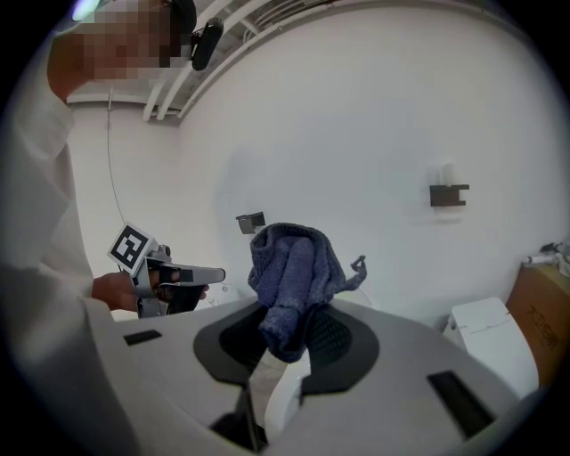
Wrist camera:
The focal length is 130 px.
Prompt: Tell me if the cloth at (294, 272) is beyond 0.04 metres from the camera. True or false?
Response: true

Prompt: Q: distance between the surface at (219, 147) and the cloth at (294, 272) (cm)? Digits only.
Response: 129.1

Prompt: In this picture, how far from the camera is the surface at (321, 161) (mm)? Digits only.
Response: 661

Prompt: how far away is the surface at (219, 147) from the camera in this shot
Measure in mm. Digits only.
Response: 978

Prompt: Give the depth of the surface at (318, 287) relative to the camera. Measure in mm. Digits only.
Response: 82

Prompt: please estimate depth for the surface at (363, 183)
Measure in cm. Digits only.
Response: 59.0

